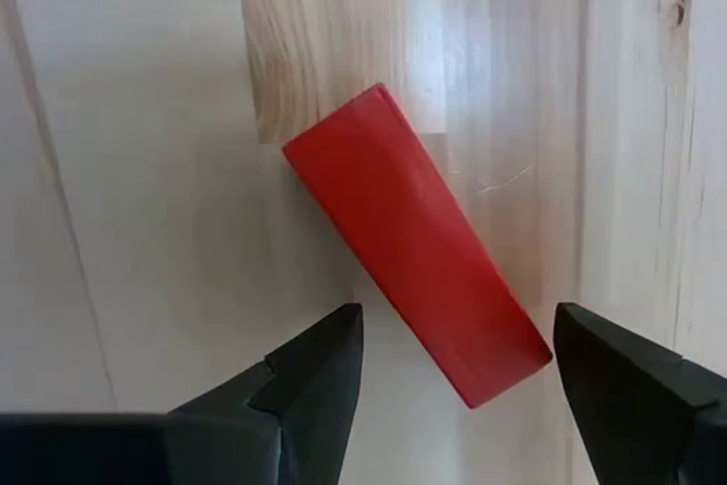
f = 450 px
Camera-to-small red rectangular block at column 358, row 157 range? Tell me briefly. Its depth is about 0.088 meters.
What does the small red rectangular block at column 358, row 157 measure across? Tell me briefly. It's about 0.022 meters across.
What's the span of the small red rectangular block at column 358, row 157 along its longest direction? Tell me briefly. 0.070 meters, roughly.
